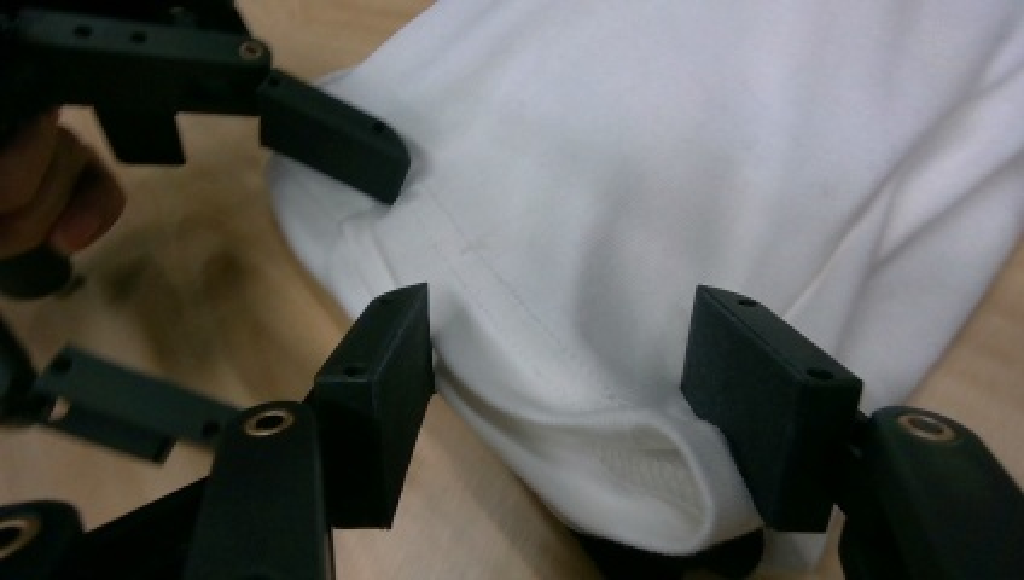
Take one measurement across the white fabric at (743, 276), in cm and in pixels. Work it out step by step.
Real size ≈ 14.3 cm
Edges: (320, 276), (991, 276)
Size in the image = 991 - 320 = 671 px
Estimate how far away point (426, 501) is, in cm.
11.5
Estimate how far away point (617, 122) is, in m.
0.115
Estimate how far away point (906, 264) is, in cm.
9.2
